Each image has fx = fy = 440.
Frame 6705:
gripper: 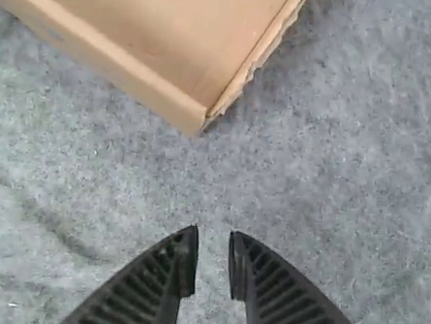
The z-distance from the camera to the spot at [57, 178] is 19.1 cm.
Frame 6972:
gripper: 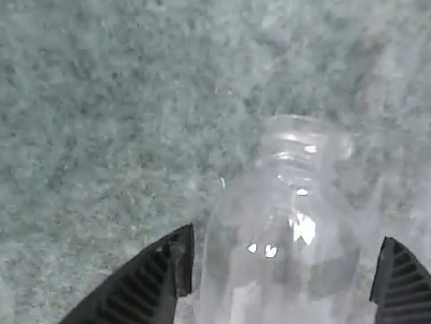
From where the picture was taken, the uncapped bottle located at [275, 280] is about 13.8 cm away.
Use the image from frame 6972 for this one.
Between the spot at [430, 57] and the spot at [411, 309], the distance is 7.4 cm.
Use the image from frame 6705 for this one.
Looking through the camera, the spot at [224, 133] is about 20.1 cm away.
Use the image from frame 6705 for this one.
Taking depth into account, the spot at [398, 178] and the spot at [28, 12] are 17.2 cm apart.
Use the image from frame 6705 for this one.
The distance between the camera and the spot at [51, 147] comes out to 19.2 cm.
